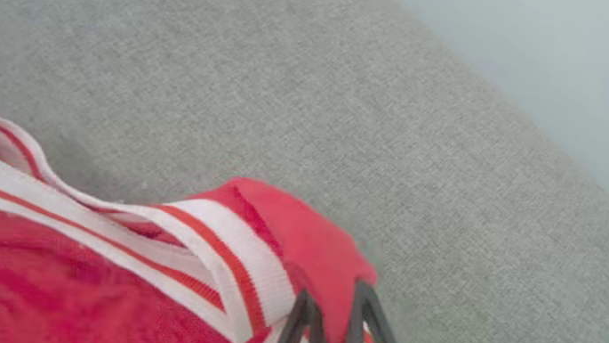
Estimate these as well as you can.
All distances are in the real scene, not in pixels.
The estimated distance from the spot at pixel (x=367, y=126) to the spot at pixel (x=278, y=149) is 0.05 metres.
The estimated depth of the spot at pixel (x=474, y=269) from the camera is 0.20 metres.
Relative to the camera, the spot at pixel (x=560, y=257) sits at a depth of 0.21 metres.
Judging by eye, the spot at pixel (x=545, y=247) is 0.21 metres from the camera.
The depth of the spot at pixel (x=278, y=149) is 0.22 metres.
Between the spot at pixel (x=472, y=83) and the spot at pixel (x=605, y=131), the one lying at greater depth is the spot at pixel (x=605, y=131).
Relative to the camera, the spot at pixel (x=367, y=126) sits at a depth of 0.24 metres.
